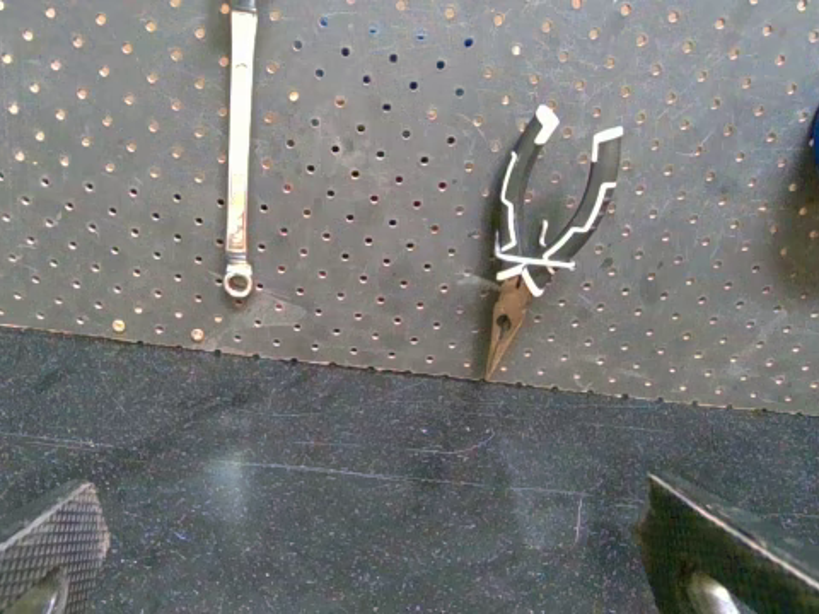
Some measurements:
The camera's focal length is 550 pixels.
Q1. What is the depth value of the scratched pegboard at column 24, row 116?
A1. Around 314 millimeters.

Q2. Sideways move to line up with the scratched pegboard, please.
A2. For the scratched pegboard: 207 millimeters left.

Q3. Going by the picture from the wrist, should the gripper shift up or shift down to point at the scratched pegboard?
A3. The answer is up.

